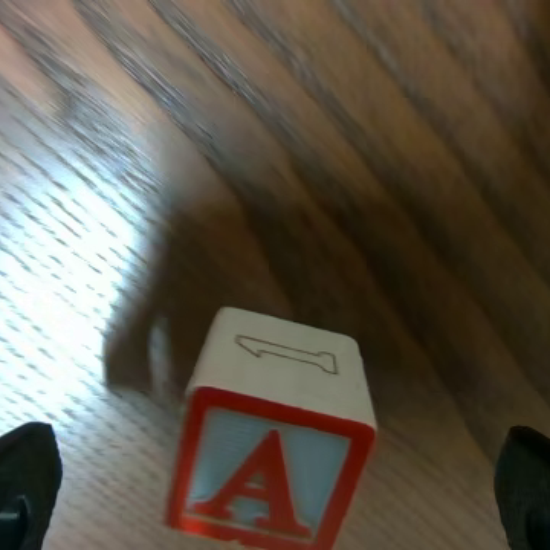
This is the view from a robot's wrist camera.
| depth to the block | 8 cm. |
| Tool tip up/down in camera frame to the block | Up. |
